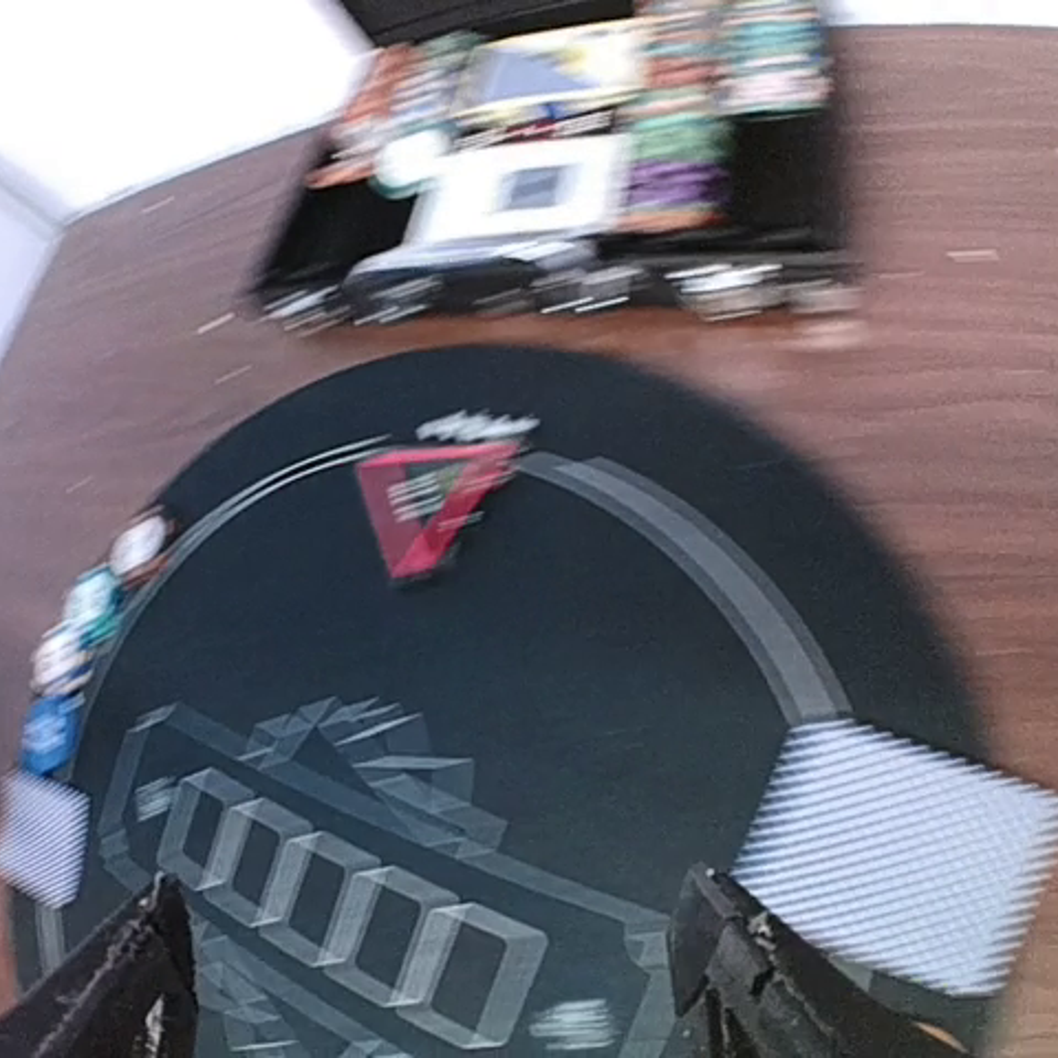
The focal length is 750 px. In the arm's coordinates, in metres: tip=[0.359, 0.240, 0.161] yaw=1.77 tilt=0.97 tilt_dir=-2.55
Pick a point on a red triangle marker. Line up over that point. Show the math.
Red triangle marker: at (422, 494)
Where the gripper would land: (671, 877)
Gap right in the image ≈ -0.080 m
Gap up in the image ≈ 0.151 m
Image right, in the arm's axes = (cos(yaw), sin(yaw)) = (cos(1.77), sin(1.77)) = (-0.198, 0.980)
Image up, in the arm's axes = (-sin(yaw), cos(yaw)) = (-0.980, -0.198)
Move = gap right × image right + gap up × image up = -0.080 × (-0.198, 0.980) + 0.151 × (-0.980, -0.198) = (-0.132, -0.108) m
Goal = tip + move = (0.359, 0.240) + (-0.132, -0.108) = (0.227, 0.132) m
Distance to move = √((-0.132)² + (-0.108)²) = 0.171 m
Lined up before moving (within 0.02 m)? 0.171 ≥ 0.02, so no
